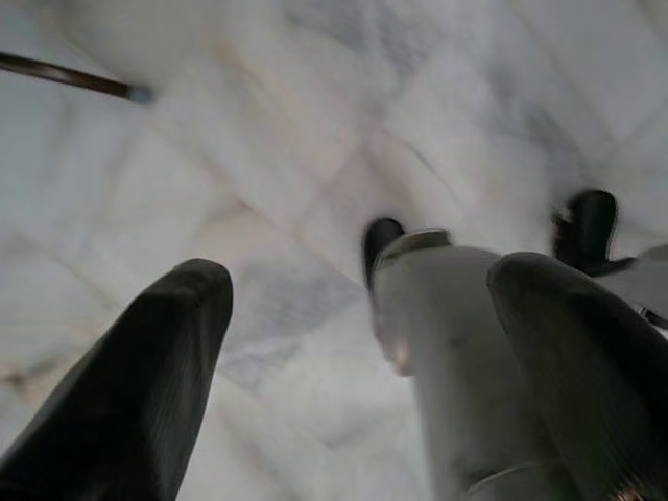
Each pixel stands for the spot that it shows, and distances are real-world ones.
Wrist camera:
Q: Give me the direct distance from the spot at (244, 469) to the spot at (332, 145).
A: The distance is about 530 mm.
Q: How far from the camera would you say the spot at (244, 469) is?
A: It's about 680 mm away.
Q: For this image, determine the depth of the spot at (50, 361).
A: It's roughly 676 mm from the lens.
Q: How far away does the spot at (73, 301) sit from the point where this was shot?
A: Depth: 652 mm.
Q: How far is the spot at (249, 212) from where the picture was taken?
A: 609 mm or so.
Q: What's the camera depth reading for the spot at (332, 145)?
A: Looks like 587 mm.
